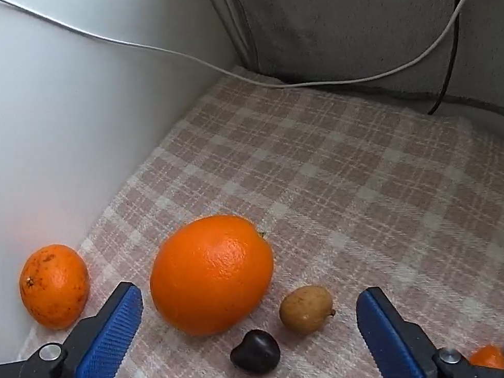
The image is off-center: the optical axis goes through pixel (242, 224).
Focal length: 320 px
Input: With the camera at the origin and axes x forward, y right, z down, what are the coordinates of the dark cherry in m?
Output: (0.158, 0.005, 0.080)
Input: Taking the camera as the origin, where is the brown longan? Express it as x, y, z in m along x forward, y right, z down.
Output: (0.157, 0.032, 0.055)
